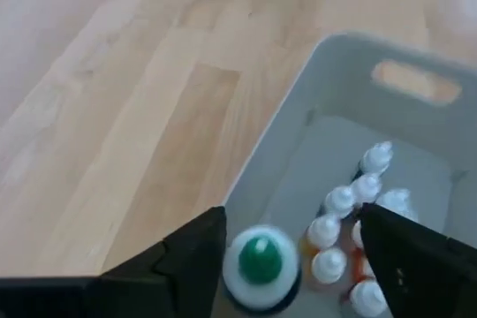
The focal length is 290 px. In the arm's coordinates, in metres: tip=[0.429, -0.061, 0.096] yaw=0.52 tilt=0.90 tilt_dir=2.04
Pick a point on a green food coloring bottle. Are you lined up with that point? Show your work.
Green food coloring bottle: pixel (261, 263)
Spot straight below the gripper: (272, 265)
Offset right in the picture ≈ -0.011 m
Offset up in the picture ≈ -0.019 m
Picture right, in the arm's axes = (cos(yaw), sin(yaw)) = (cos(0.52), sin(0.52)) = (0.868, 0.497)
Picture up, in the arm's axes = (-sin(yaw), cos(yaw)) = (-0.497, 0.868)
Move = offset right × picture right + offset up × picture up = -0.011 × (0.868, 0.497) + (-0.019) × (-0.497, 0.868) = (0.000, -0.022) m
Target = tip + move = (0.429, -0.061) + (0.000, -0.022) = (0.429, -0.083) m
Length of the move = √(0.000² + (-0.022)²) = 0.022 m
Lined up (within 0.02 m)? 0.022 ≥ 0.02, so no
